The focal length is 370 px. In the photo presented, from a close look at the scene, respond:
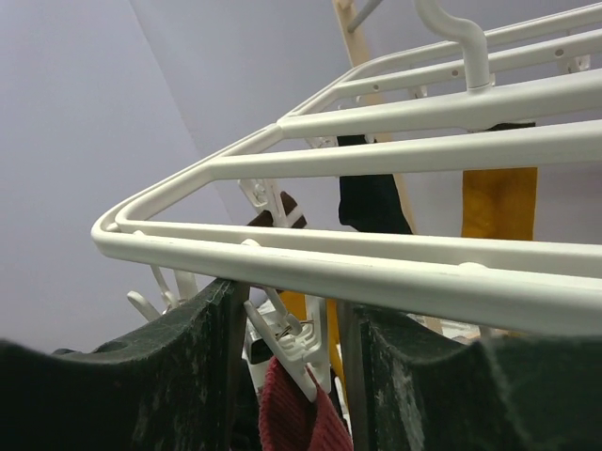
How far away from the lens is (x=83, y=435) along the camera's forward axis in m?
0.045

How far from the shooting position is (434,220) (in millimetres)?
628

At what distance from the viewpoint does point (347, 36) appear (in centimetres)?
49.7

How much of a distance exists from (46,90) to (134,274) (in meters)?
0.443

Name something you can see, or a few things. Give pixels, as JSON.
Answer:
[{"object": "hanger", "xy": [376, 273]}]

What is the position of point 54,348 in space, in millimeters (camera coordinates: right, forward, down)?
(-525, 764, 252)

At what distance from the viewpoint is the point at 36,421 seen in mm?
38

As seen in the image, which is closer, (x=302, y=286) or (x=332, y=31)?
(x=302, y=286)

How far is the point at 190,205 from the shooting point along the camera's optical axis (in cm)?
99.6

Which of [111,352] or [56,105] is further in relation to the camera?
[56,105]

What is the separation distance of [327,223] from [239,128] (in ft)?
0.989

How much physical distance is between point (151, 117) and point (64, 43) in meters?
0.230

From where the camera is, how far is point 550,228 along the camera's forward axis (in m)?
0.540

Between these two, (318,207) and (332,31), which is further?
(318,207)

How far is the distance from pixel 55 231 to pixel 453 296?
0.890 meters

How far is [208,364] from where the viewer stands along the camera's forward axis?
90 mm

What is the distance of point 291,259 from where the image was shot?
0.111m

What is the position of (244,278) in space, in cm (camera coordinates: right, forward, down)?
(-2.0, 12.3, 1.7)
